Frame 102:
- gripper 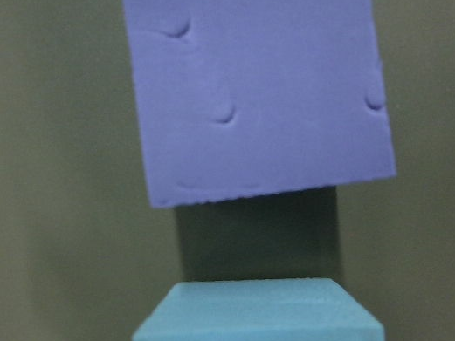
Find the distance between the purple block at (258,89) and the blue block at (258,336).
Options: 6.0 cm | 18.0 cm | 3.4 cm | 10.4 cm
6.0 cm
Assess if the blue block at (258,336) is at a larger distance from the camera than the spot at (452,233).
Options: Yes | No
No
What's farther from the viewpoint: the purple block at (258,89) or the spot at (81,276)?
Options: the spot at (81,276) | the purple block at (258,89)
the spot at (81,276)
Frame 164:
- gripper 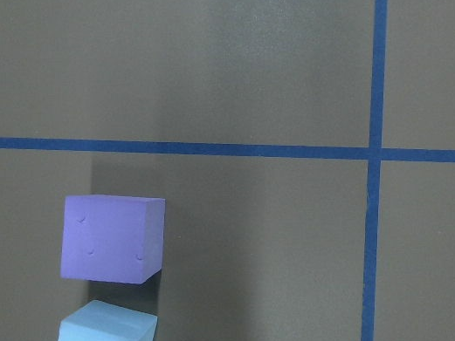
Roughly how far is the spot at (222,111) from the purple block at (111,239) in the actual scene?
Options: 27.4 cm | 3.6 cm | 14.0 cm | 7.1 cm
14.0 cm
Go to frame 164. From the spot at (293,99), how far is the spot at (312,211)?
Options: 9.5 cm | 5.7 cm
9.5 cm
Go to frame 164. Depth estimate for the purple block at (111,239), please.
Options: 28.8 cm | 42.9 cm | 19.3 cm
28.8 cm
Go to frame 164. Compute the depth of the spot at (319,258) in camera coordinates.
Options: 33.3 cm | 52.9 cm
33.3 cm
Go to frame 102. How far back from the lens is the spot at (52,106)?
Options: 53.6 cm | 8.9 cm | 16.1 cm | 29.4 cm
16.1 cm
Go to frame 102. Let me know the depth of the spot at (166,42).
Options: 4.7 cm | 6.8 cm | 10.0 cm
10.0 cm
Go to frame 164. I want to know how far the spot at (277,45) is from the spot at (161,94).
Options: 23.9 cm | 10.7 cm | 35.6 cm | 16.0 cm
10.7 cm
